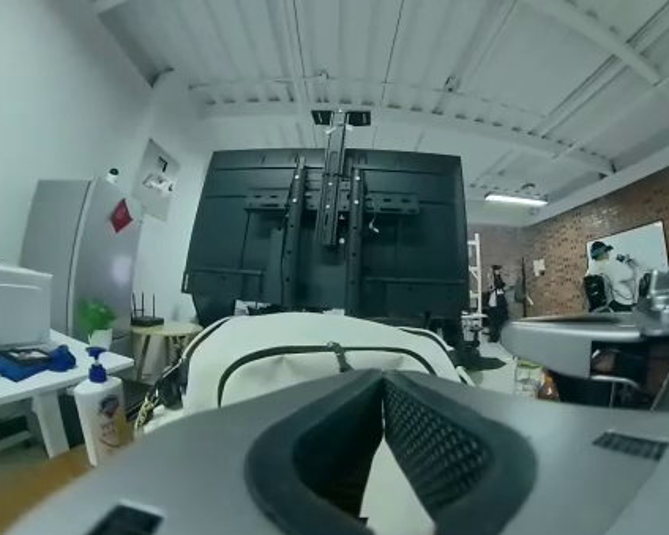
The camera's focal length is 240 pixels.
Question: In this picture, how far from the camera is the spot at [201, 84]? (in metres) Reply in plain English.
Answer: Looks like 2.02 m.

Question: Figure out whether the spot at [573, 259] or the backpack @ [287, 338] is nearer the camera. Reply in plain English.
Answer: The backpack @ [287, 338] is nearer.

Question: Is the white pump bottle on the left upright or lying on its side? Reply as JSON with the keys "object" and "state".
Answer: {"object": "white pump bottle", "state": "upright"}

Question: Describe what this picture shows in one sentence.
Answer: A wide-angle view of a white-walled room with a corrugated ceiling, showing the back of a large black screen on a mount behind a pale bag, with a fridge and a white table on the left and a brick wall on the right.

